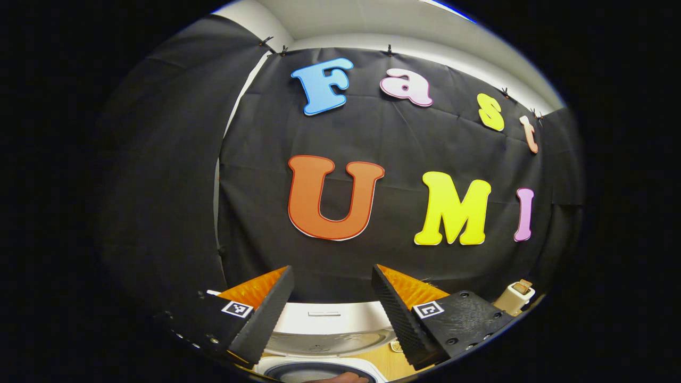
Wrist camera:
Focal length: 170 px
[request] Depth reading at point x=354, y=151? Use a full sentence.
[reply] Point x=354, y=151 appears at a camera distance of 548 mm.
[request] Say the depth of point x=276, y=119. Use a full sentence.
[reply] Point x=276, y=119 appears at a camera distance of 551 mm.
[request] Is point x=412, y=167 less than 300 mm out from the lens?
[reply] no
[request] distance from camera to point x=333, y=71? Use a full sentence.
[reply] Point x=333, y=71 is at a depth of 540 mm.
[request] Tell me the distance from the viewpoint to point x=441, y=188. Use a full sentence.
[reply] From the lens, point x=441, y=188 is about 518 mm away.
